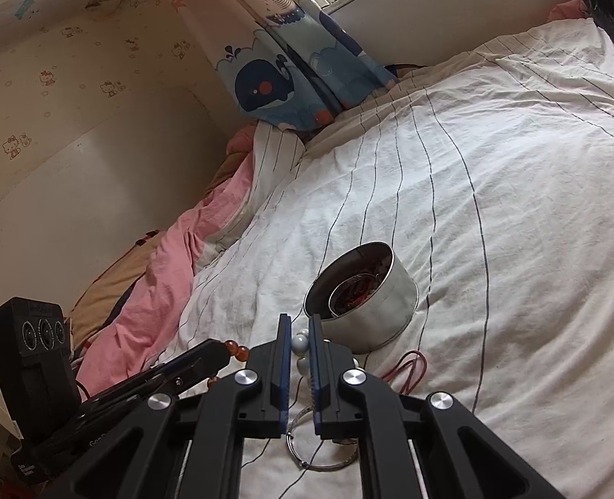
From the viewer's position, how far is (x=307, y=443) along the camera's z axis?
7.15 inches

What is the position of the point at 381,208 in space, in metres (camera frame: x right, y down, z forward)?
(0.107, -0.060, 0.390)

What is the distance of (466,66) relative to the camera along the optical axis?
1.874ft

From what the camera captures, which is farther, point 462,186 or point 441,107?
point 441,107

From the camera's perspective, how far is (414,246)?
0.283 meters

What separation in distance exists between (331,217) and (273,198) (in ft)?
1.171

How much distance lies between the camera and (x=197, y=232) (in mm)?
668

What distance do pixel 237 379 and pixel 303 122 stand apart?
0.988 meters

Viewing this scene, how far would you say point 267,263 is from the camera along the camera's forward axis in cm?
45.6

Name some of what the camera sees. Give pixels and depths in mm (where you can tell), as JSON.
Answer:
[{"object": "red cord", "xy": [411, 362]}, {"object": "white bead bracelet", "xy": [301, 344]}, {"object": "round metal tin", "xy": [382, 319], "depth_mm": 212}, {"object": "thin silver bangle", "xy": [321, 459]}]

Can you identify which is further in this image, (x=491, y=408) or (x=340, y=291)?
(x=340, y=291)

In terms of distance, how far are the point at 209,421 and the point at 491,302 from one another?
193mm

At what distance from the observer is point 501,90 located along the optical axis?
42.3cm

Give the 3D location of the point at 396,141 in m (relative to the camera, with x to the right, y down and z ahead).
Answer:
(0.196, -0.236, 0.557)

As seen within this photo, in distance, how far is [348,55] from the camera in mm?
782

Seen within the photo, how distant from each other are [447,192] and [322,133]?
67.0 centimetres

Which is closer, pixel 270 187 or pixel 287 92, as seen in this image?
pixel 270 187

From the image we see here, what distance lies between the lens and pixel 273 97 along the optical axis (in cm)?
94.7
